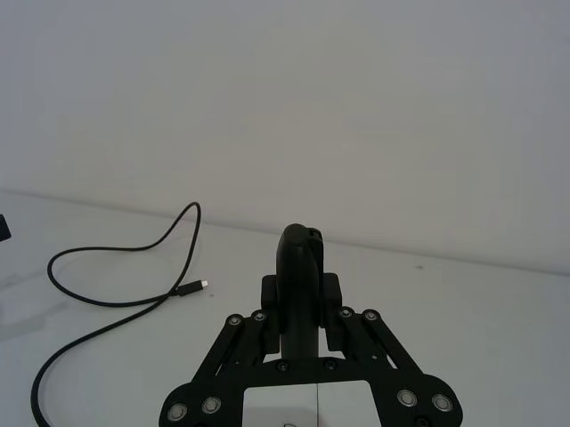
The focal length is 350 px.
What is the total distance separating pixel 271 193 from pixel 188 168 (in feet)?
0.43

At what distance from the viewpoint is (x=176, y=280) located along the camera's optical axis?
0.39 m

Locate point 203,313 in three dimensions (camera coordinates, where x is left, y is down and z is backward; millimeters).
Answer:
(84, 102, -355)

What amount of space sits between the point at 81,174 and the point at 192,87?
26.0 cm

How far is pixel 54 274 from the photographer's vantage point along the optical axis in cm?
40.1

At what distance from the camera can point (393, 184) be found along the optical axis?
46.9 centimetres

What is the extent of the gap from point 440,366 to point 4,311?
423 millimetres

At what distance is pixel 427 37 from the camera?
0.39 m

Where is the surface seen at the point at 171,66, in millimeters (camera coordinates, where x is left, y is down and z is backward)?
(154, -197, -465)

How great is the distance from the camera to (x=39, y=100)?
53.1 cm

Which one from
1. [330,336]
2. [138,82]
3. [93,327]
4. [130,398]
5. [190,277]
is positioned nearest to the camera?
[330,336]

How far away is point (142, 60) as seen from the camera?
470 mm

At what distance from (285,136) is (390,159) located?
0.14 metres

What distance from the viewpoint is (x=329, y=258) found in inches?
17.32

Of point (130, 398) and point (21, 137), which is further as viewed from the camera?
point (21, 137)

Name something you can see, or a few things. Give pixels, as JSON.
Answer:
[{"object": "cable", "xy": [192, 287]}]

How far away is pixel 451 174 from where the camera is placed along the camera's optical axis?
44.7 centimetres

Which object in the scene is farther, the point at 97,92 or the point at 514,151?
the point at 97,92
